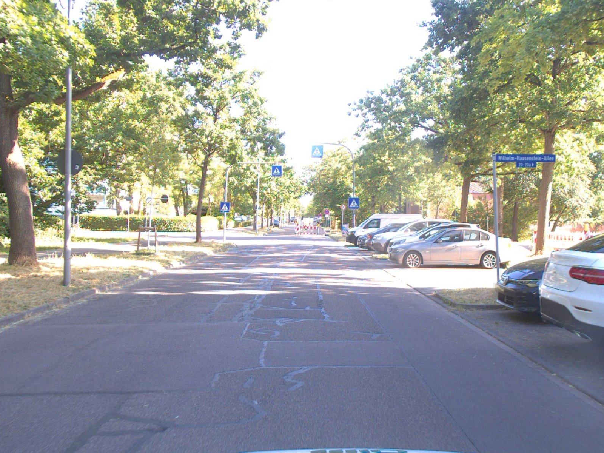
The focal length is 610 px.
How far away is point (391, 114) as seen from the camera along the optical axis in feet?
108

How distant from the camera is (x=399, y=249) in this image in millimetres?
21766

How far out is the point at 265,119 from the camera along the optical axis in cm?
3729

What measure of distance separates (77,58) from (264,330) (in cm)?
700

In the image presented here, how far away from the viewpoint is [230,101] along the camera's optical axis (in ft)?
110

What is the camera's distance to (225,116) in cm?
3696

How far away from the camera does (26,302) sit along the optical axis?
10994mm

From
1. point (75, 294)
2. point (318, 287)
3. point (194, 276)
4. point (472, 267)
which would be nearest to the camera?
point (75, 294)

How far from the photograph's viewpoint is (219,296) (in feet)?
42.3

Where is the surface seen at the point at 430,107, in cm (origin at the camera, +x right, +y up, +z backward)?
(678, 600, -3197)

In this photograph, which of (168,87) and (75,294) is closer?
(75,294)

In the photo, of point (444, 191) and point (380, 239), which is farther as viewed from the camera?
point (444, 191)

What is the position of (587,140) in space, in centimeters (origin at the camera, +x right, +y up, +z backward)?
(1520, 435, -3187)

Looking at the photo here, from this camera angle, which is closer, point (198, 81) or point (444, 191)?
point (198, 81)

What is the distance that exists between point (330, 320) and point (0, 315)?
5288 mm

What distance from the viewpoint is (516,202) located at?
202ft

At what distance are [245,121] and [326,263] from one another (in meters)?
15.6

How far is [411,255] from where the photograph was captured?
70.8 feet

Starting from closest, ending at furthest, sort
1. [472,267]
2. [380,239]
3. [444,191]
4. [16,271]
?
[16,271] < [472,267] < [380,239] < [444,191]

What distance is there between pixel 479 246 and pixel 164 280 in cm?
1124

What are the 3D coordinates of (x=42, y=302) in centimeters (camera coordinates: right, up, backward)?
(-474, -132, -1135)

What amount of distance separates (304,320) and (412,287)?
6.14m

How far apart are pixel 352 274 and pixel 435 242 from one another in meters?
4.71
